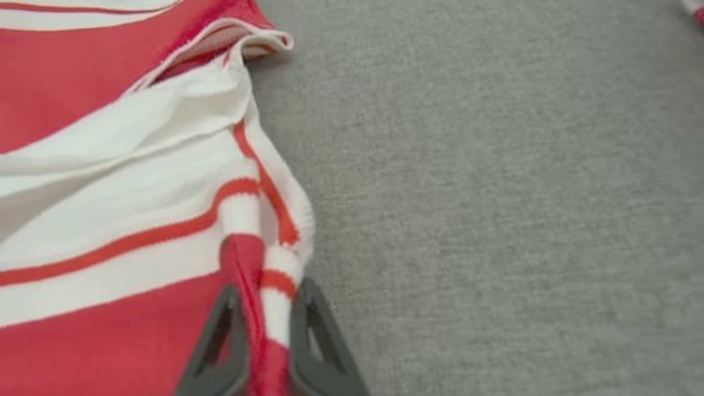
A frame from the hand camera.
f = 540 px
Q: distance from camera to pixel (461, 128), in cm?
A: 17.4
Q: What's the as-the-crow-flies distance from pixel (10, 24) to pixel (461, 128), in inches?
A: 8.8
